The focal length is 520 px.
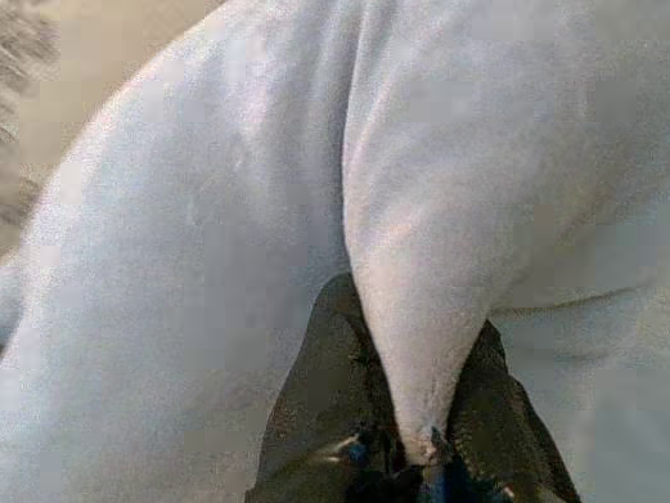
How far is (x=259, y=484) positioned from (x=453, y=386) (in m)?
0.026

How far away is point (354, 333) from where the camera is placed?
2.71 inches

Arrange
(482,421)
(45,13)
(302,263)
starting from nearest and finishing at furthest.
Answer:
(482,421), (302,263), (45,13)

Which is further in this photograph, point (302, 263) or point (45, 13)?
point (45, 13)

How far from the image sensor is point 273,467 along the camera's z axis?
2.39 inches

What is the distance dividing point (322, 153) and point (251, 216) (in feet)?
0.062

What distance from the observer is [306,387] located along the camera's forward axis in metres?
0.066

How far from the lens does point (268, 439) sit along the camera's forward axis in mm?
66

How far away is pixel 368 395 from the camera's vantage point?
2.43 inches

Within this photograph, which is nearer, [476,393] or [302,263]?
[476,393]

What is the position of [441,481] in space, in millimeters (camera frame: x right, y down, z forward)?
(13, 27, 60)

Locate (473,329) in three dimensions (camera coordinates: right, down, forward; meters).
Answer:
(0.018, 0.010, 0.068)

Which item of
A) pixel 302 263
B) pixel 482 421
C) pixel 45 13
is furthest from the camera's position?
pixel 45 13

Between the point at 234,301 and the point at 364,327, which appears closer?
the point at 364,327

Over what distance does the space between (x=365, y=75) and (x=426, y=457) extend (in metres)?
0.064

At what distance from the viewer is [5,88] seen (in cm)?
58.6

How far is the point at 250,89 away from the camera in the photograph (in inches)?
4.38

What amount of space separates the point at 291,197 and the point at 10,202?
0.592 metres

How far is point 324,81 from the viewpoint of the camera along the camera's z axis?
103 millimetres

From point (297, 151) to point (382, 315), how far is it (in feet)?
0.155

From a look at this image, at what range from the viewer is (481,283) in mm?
68

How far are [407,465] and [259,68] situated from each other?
8.4cm

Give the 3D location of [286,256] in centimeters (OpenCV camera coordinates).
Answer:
(-0.9, 0.1, 10.0)
